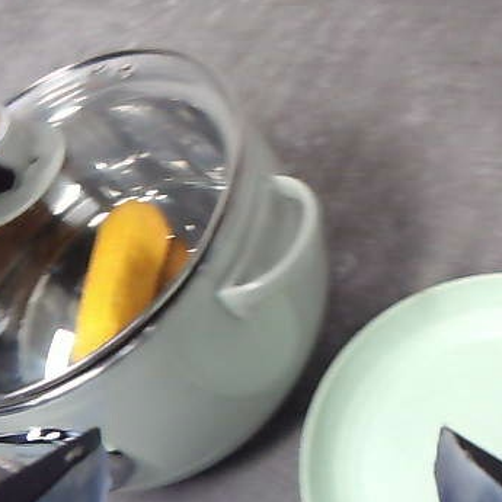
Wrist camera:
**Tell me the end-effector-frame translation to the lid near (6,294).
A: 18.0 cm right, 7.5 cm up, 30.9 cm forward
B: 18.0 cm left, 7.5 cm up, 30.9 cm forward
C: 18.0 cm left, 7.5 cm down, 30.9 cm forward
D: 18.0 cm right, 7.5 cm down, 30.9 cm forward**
C: 18.0 cm left, 7.5 cm down, 30.9 cm forward

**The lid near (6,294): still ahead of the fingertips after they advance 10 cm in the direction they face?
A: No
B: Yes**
B: Yes

